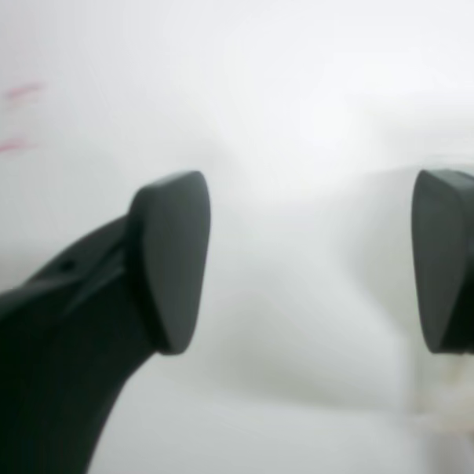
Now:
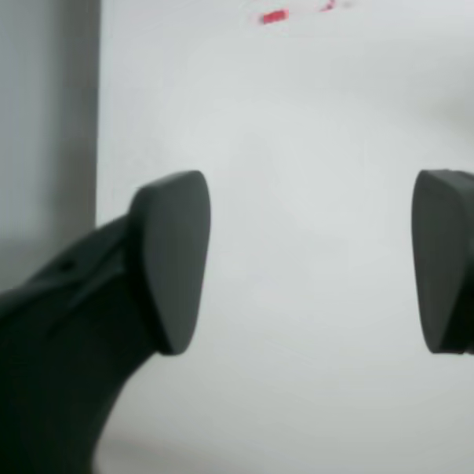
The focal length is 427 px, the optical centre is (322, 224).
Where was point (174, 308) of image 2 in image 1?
on the gripper
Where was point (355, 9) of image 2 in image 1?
[42, 165]
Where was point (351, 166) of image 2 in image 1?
hidden
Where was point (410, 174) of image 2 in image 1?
hidden
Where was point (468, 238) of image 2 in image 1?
on the gripper
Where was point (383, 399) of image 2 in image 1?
out of view
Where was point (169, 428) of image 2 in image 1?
out of view
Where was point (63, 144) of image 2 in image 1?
out of view
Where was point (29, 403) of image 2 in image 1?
on the gripper
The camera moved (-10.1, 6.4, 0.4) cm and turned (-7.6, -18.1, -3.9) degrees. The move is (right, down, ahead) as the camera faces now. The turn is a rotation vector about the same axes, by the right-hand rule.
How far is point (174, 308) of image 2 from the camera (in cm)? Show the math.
In image 1: it moves with the camera, so can't triangulate
Estimated depth ≈ 9.2 cm
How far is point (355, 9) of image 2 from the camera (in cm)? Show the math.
In image 1: (42, 165)
Lens distortion: small
Corrected for the turn = (42, 165) rotated by (7.6, 18.1, 3.9) degrees = (207, 105)
Parallax in x = 207 − 355 = -148 px
Pixels from centre = 207 − 322 = -115 px
Depth = (focal length × move right − pixels from centre × move ahead) ÷ parallax = (427 × (-10.1) − (-115) × 0.4) ÷ (-148) = (-4312.7 − (-46)) ÷ (-148) = -4266.7 ÷ (-148) = 28.8 cm
